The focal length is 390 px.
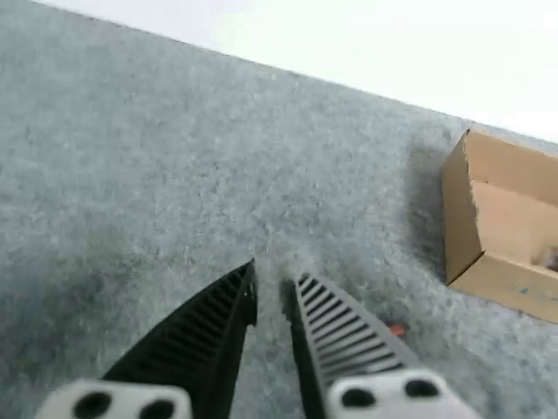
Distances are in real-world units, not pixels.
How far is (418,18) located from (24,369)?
1.500 feet

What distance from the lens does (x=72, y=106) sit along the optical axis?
1.209 feet

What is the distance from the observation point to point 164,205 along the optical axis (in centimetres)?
31.0

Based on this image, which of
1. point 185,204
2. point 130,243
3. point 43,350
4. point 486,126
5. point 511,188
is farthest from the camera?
point 486,126

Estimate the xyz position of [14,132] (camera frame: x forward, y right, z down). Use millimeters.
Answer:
(333, -224, -65)

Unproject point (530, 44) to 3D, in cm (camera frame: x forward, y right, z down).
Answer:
(41.9, 26.8, -17.5)

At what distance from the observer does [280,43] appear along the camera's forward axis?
0.466 meters

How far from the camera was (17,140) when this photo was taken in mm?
326

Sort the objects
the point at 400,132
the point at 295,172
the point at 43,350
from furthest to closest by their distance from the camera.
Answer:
1. the point at 400,132
2. the point at 295,172
3. the point at 43,350

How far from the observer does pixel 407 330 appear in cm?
27.9

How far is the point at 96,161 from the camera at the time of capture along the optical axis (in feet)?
1.077

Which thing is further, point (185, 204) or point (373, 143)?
point (373, 143)

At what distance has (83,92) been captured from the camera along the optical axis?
0.386 m

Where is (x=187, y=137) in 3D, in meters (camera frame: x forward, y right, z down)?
(0.370, -0.087, -0.067)

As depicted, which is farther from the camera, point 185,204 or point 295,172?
point 295,172

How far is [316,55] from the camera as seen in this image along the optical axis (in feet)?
1.538

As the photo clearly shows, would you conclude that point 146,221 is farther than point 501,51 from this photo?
No

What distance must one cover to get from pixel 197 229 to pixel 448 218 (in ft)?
0.719

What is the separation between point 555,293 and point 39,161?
1.325 ft

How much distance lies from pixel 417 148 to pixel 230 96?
211 mm

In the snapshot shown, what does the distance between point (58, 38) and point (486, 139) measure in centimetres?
46.6

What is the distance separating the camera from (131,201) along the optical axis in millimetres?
307

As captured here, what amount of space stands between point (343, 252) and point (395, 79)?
10.39 inches
